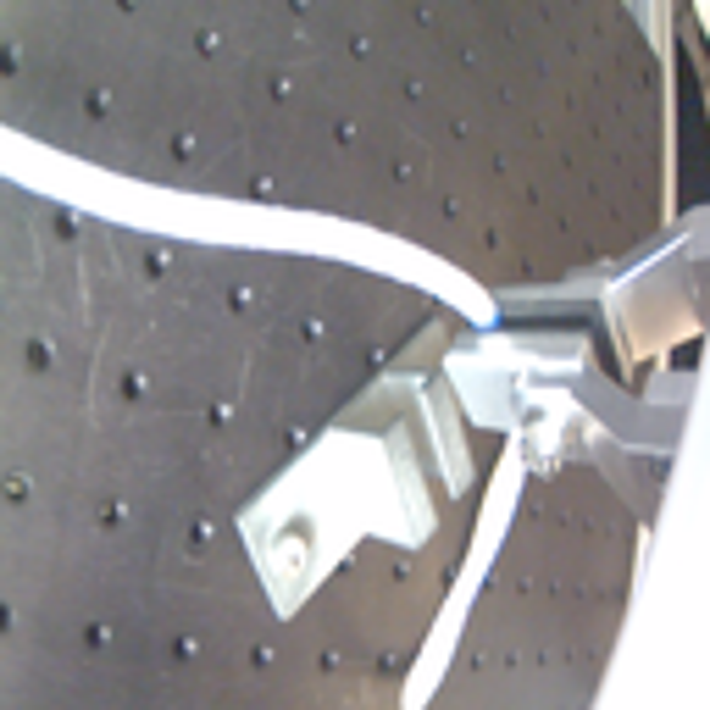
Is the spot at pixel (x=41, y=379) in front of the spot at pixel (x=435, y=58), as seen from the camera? yes
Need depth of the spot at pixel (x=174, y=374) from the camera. 14.5 cm
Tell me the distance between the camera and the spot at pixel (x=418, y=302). 19.7 cm
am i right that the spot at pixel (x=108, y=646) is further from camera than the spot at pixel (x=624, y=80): no
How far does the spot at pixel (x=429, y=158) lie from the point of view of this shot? 20.2 cm
